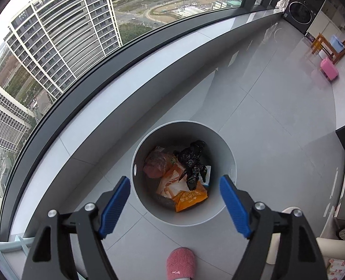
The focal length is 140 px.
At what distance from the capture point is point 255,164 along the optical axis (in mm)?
552

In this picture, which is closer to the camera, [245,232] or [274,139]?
[245,232]

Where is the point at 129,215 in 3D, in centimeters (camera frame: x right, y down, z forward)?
(-16.3, 28.7, 48.0)

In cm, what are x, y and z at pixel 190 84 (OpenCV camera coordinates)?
(8.5, -26.8, 66.7)

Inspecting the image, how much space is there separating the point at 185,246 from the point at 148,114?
0.565m

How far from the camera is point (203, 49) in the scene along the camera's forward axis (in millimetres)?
572

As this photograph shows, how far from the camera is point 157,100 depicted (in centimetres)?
59.7

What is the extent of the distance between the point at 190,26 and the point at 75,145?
2.422 ft

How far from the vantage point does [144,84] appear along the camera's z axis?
45.7cm

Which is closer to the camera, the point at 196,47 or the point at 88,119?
the point at 88,119

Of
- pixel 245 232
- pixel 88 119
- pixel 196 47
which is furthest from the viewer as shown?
pixel 196 47

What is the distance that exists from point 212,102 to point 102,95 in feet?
1.530

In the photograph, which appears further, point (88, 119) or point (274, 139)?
point (274, 139)

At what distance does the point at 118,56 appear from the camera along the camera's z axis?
47.1cm

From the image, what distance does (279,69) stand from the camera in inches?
30.51

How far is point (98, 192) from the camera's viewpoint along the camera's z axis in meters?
0.501

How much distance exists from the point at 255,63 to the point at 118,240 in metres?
1.243

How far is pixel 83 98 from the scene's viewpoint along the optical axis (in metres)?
0.410

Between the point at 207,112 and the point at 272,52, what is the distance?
0.951 metres

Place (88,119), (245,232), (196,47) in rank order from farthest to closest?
(196,47) → (88,119) → (245,232)

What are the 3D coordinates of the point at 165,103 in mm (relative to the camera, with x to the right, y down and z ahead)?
(-32, -159, 628)

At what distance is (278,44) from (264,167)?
4.286 ft

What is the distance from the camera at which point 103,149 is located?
19.79 inches
